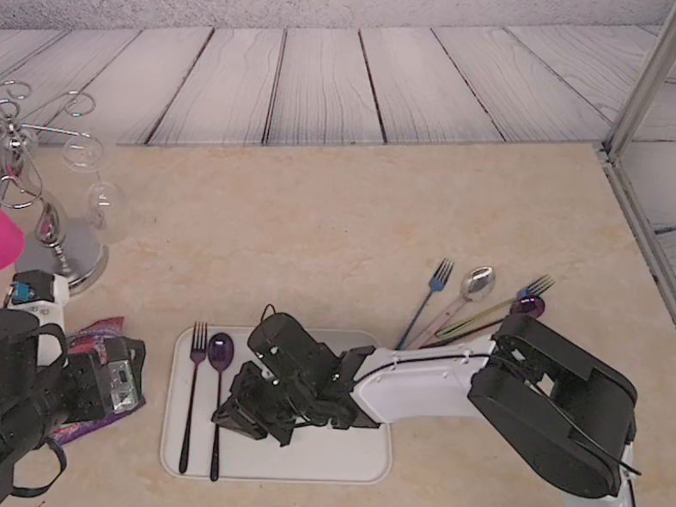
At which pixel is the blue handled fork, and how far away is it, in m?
(438, 279), 1.047 m
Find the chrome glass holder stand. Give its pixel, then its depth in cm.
(57, 198), 99.5 cm
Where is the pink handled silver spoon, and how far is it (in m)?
(478, 284), 1.017 m
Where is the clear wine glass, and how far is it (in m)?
(111, 215), 0.959 m
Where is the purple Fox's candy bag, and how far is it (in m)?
(88, 337), 0.955 m
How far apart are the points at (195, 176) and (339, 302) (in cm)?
36.7
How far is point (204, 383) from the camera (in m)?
0.930
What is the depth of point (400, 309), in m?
1.009
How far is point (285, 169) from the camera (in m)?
1.211
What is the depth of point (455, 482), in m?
0.843
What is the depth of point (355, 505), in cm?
82.6
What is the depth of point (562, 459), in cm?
49.6
